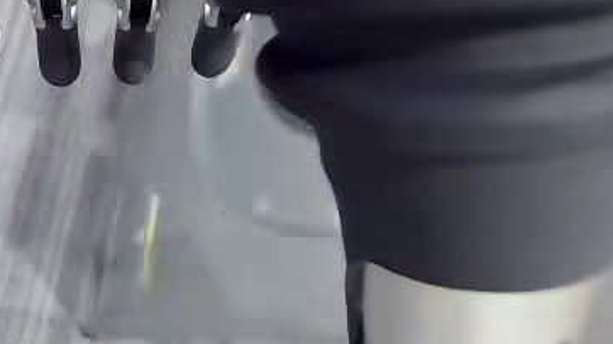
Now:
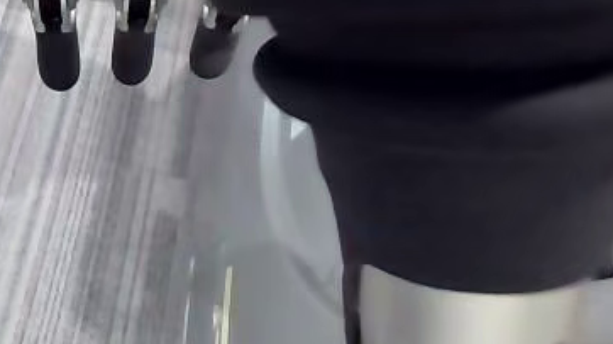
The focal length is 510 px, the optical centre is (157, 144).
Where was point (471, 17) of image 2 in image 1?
on the gripper
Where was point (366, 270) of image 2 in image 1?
on the gripper
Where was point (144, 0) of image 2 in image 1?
on the gripper
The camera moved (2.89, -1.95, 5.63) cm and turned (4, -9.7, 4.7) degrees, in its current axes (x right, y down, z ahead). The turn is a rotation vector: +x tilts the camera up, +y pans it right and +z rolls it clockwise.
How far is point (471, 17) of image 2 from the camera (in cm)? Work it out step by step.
Match in image 1: it moves with the camera, so can't triangulate
Estimated depth ≈ 4.7 cm
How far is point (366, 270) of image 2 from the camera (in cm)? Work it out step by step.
Match in image 1: it moves with the camera, so can't triangulate
Estimated depth ≈ 7.0 cm
